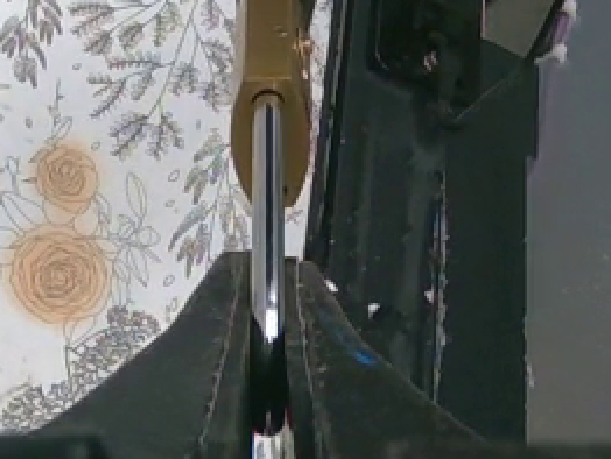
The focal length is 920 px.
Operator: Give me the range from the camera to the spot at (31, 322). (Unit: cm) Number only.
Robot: 35.4
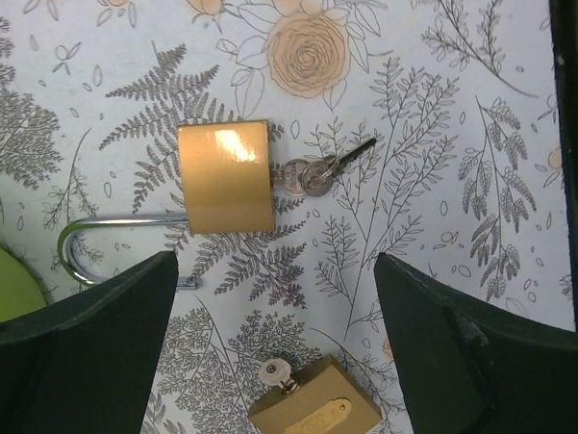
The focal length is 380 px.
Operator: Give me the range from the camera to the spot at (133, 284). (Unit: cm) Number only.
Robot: 10.5
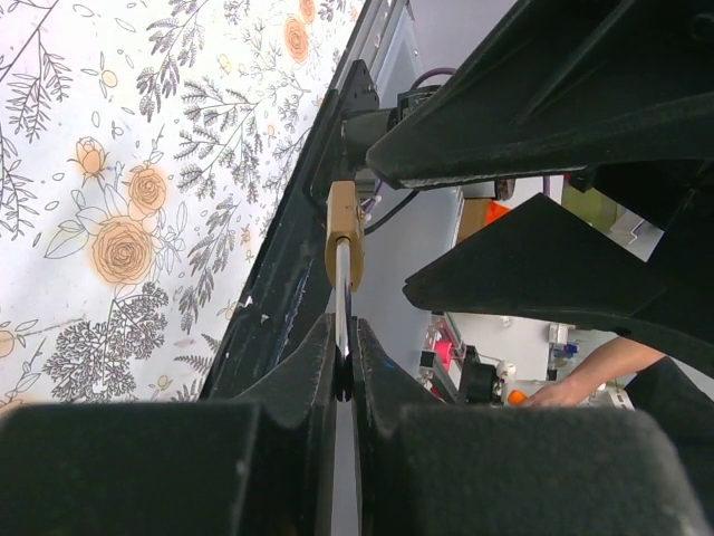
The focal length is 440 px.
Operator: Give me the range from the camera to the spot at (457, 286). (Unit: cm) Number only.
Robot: 17.3
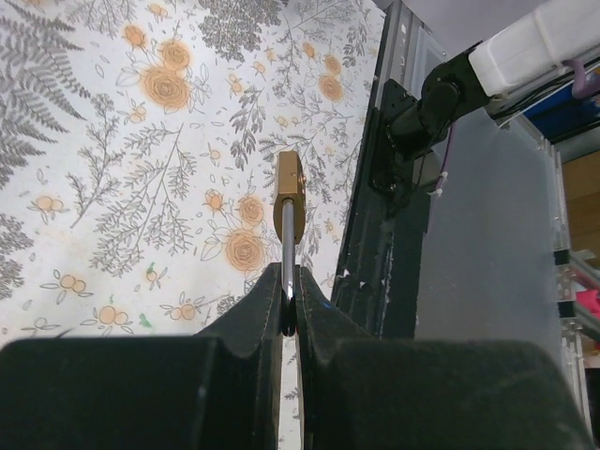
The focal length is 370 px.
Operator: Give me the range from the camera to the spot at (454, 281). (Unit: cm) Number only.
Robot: 51.8
